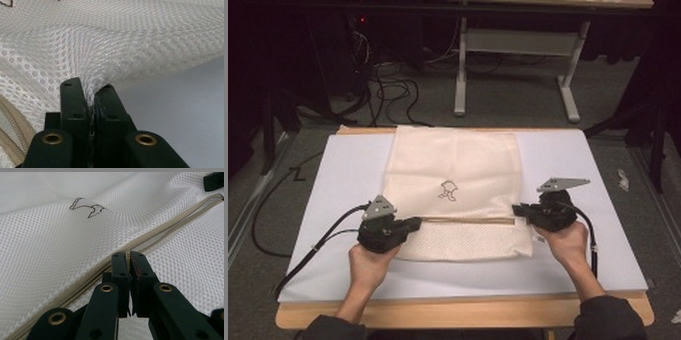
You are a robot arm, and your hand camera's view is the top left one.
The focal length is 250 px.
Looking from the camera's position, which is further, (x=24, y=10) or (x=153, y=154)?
(x=24, y=10)

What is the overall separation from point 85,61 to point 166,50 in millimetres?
38

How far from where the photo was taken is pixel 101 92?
0.098 metres

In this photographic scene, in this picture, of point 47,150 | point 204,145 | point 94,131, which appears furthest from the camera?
point 204,145

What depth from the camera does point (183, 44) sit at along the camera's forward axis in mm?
130

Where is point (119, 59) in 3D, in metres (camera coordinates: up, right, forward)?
(0.011, 0.003, 0.113)

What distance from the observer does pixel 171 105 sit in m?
0.209

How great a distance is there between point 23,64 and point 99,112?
2.24 inches

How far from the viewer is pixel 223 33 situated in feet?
0.505

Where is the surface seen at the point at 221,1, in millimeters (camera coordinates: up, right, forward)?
(81, 106, 274)

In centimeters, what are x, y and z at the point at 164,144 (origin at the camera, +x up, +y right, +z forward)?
(-1.7, 1.4, 7.2)

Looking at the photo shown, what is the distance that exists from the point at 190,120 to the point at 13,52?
0.142 m

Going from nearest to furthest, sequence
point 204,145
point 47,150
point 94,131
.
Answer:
point 47,150, point 94,131, point 204,145

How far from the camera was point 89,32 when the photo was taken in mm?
148

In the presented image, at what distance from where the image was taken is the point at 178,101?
211mm

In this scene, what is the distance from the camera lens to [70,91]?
0.311ft

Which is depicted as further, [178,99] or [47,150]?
[178,99]

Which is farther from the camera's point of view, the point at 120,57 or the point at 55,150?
the point at 120,57

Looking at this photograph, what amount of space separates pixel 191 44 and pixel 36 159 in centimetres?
10.0

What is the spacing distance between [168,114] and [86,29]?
96mm

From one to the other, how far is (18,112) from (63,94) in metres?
0.033

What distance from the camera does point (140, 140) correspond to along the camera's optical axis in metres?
0.074

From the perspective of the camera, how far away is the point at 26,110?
0.364 feet
